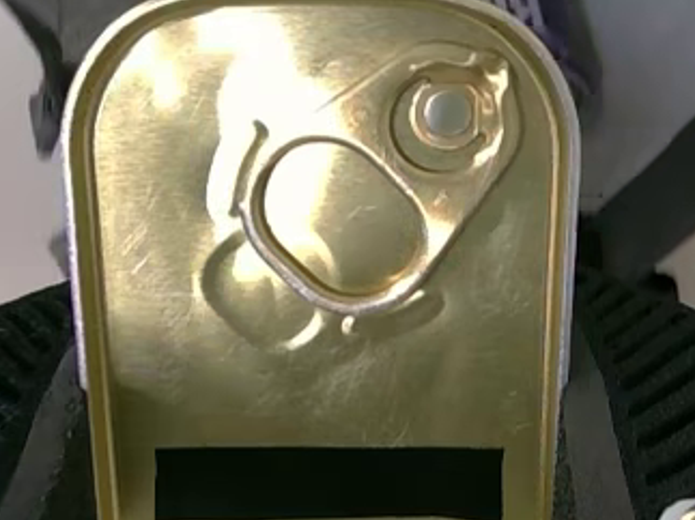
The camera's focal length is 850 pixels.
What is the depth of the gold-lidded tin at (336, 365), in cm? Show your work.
Physical size ≈ 5.3 cm
Endpoints: (87, 365), (564, 365)
Size in pixels = 564 - 87 = 477 px
Distance = focal length · physical size / size in pixels = 850 · 5.3 / 477 = 9.4 cm
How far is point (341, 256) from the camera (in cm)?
9.3
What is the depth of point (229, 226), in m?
0.092
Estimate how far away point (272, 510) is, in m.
0.096
